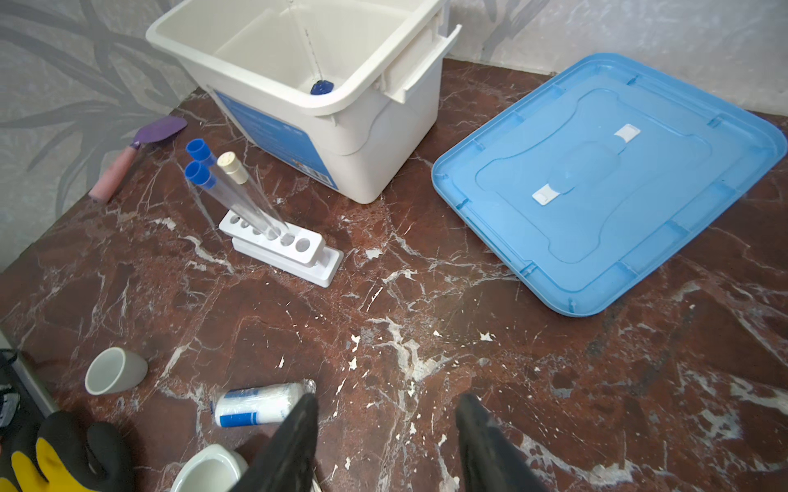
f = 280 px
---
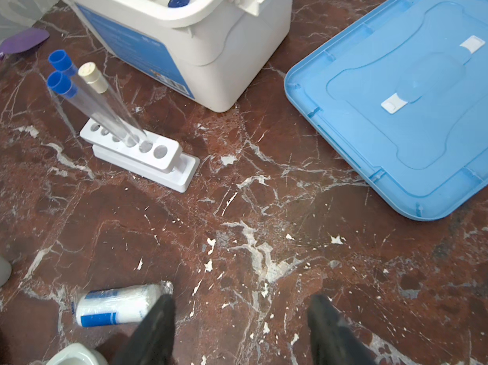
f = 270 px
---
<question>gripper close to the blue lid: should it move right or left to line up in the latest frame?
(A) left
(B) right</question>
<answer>(B) right</answer>
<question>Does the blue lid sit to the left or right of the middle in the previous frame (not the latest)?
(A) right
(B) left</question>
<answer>(A) right</answer>
